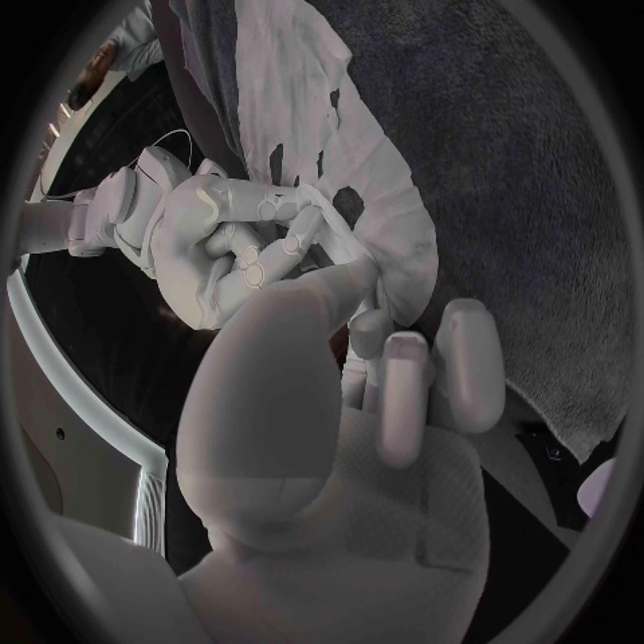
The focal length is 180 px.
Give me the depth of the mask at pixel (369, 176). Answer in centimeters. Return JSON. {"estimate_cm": 7}
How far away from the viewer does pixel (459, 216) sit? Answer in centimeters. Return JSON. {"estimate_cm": 5}
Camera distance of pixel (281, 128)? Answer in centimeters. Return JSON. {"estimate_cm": 9}
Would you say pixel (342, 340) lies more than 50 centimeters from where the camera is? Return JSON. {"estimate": false}
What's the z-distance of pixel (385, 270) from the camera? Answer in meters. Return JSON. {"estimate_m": 0.11}
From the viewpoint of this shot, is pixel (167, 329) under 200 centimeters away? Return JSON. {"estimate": true}
